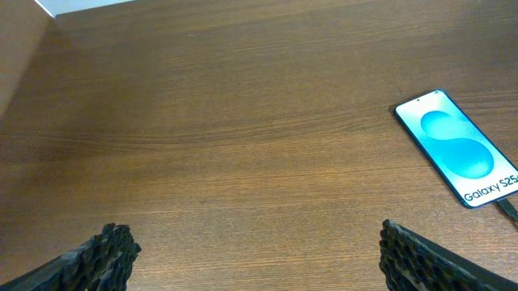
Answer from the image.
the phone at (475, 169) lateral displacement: right: 10.4 inches
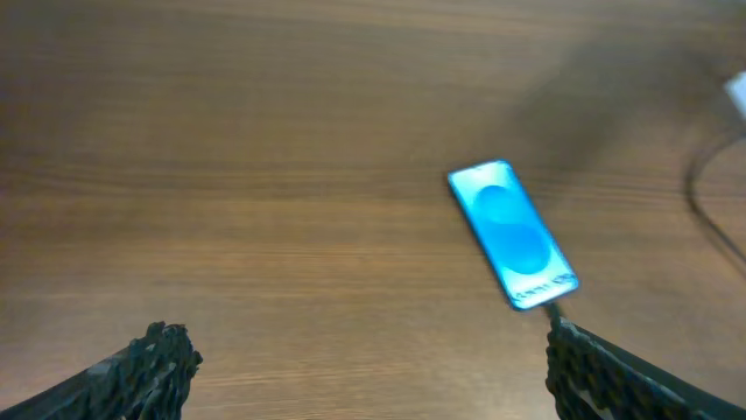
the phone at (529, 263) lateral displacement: right: 6.1 inches
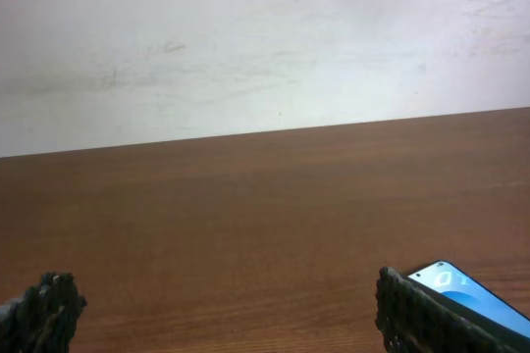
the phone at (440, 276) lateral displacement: right: 7.6 inches
